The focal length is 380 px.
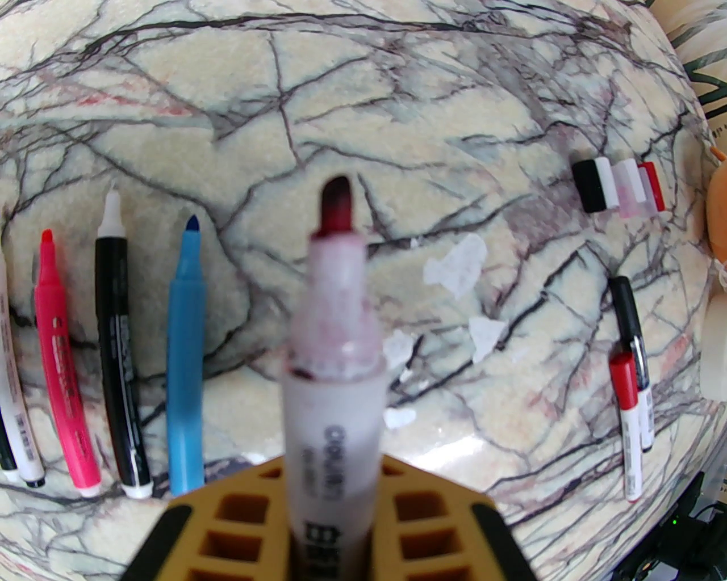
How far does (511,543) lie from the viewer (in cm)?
4.6

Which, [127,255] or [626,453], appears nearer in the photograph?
[127,255]

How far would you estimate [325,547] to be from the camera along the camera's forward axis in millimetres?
51

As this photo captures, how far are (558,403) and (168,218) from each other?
219mm

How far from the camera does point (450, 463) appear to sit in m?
0.162

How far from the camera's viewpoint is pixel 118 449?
126 millimetres

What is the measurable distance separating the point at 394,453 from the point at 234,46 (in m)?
0.209

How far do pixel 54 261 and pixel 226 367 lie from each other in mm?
91

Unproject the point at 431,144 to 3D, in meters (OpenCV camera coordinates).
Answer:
(0.048, -0.064, 0.169)

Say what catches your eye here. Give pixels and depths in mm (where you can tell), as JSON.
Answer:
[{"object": "held marker", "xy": [333, 363], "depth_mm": 45}, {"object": "blue pen", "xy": [186, 363], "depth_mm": 136}, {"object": "table", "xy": [397, 113], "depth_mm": 167}, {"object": "black pen", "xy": [119, 363], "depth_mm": 128}, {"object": "white pen", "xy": [13, 409]}, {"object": "pink pen", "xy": [59, 363], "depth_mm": 125}]

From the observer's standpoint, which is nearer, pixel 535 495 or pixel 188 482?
pixel 188 482

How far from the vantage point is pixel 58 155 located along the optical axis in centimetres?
13.9

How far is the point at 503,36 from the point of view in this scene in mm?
184

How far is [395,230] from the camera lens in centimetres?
16.3

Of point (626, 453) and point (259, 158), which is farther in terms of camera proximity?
point (626, 453)

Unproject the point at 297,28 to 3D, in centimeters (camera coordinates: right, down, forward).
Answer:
(-1.7, -12.9, 16.2)

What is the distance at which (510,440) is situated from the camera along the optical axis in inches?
6.61

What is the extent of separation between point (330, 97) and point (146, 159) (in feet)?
0.291
